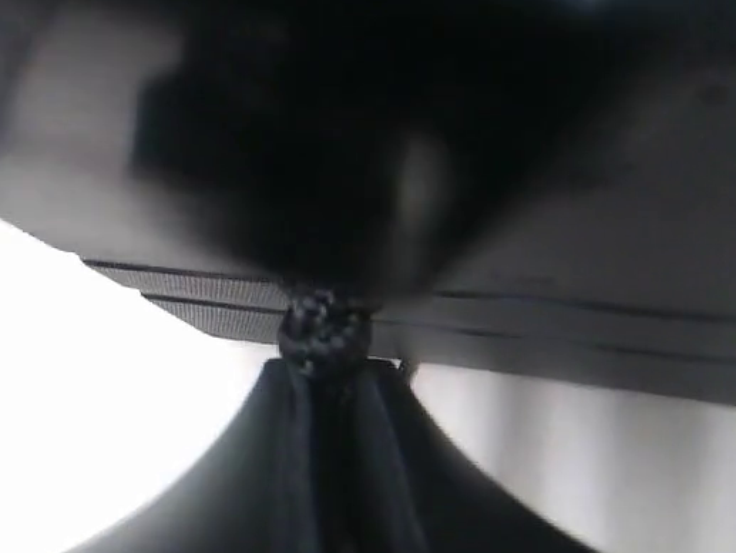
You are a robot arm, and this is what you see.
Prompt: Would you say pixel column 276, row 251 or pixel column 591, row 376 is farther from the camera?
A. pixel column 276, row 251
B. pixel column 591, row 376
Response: B

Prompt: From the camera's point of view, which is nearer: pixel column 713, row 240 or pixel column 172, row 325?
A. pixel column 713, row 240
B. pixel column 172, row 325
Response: A

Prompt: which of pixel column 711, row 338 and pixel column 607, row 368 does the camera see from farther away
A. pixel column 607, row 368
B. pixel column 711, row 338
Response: A

